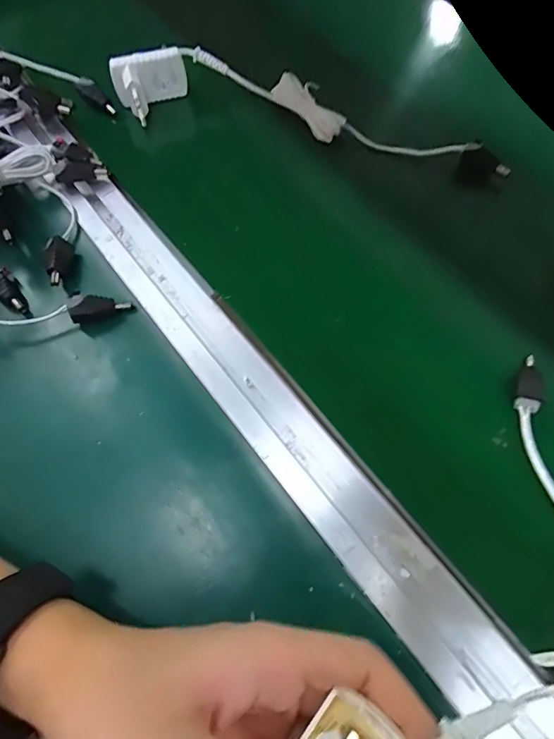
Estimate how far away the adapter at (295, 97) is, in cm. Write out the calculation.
Edge pixels: (113, 81), (483, 145)
Real span ≈ 30.4 cm
Span in pixels = √((483 - 113)² + (145 - 81)²) = 375 px
Focal length ≈ 440 px
Depth = focal length × real span / span in pixels = 440 × 30.4 / 375 = 35.7 cm
